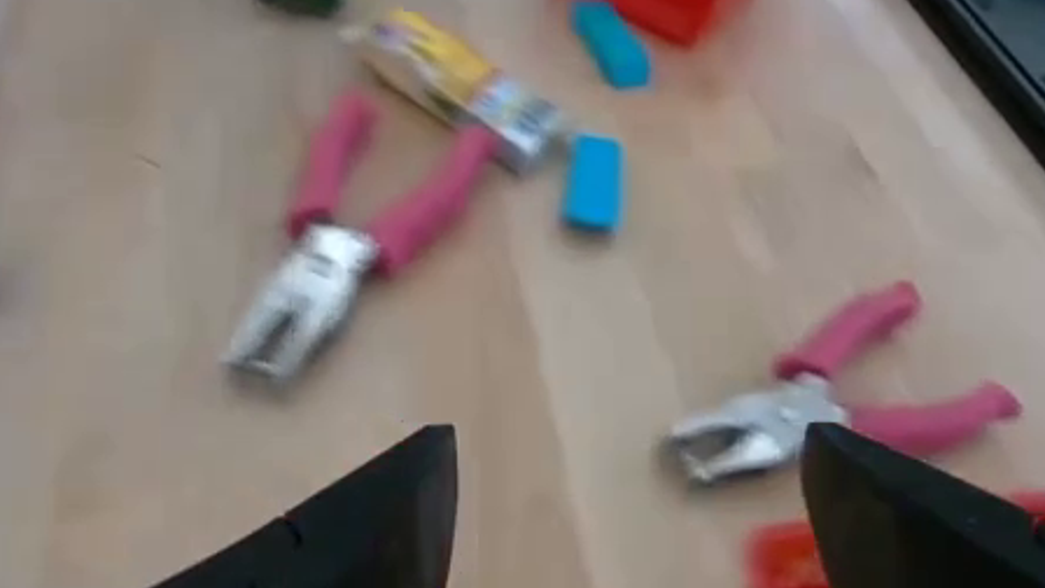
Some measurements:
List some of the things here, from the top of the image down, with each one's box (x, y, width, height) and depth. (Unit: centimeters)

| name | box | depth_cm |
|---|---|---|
| yellow snack wrapper | [348, 9, 219, 164] | 30.8 |
| pink-handled pliers | [224, 93, 273, 292] | 23.7 |
| blue rectangular block | [562, 135, 61, 98] | 29.3 |
| pink-handled pliers | [665, 282, 357, 203] | 23.8 |

